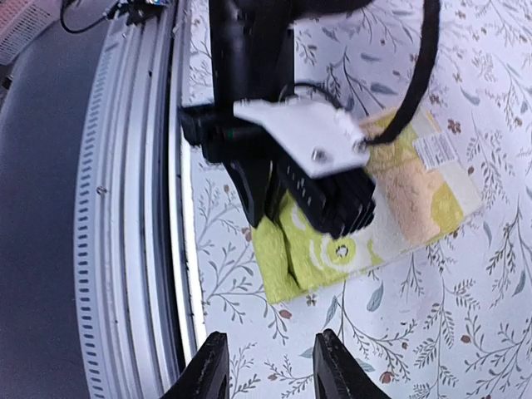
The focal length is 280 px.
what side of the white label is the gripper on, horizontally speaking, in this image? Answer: Left.
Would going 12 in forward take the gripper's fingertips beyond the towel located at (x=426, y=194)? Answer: Yes.
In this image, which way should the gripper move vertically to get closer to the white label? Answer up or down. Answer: Up.
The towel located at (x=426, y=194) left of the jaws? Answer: No.
